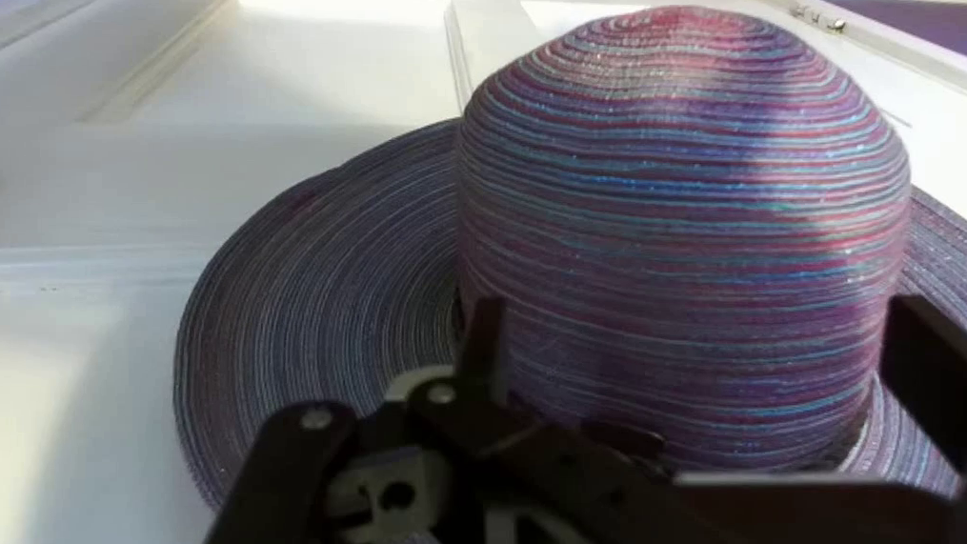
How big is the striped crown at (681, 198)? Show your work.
Actual size ≈ 14.8 cm
Edge pixels: (676, 463), (686, 7)
Apparent size = √((686 - 676)² + (463 - 7)²) = 456 px
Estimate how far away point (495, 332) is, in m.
0.138
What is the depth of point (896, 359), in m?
0.153
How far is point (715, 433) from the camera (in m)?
0.207
